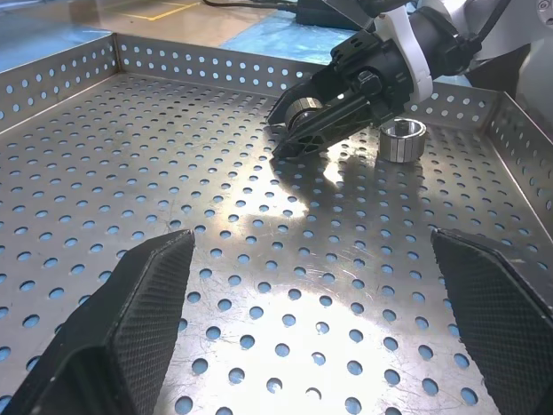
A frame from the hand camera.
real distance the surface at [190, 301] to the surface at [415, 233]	5.4 in
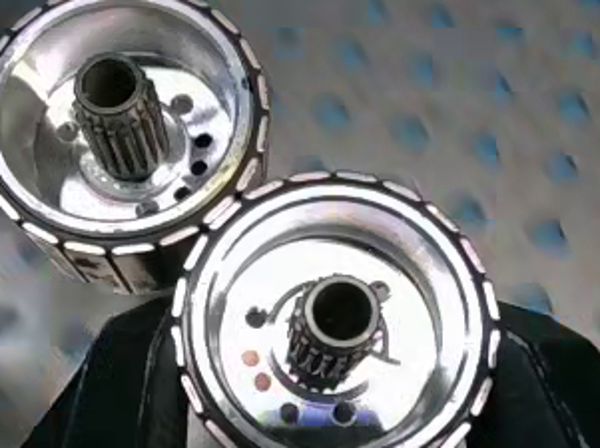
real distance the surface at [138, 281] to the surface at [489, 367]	2.1 in
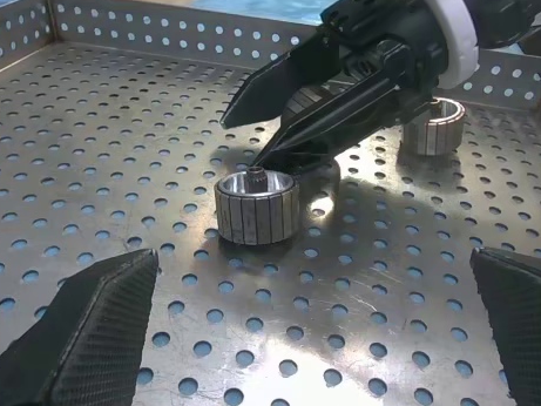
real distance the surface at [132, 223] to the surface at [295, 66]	4.9 in
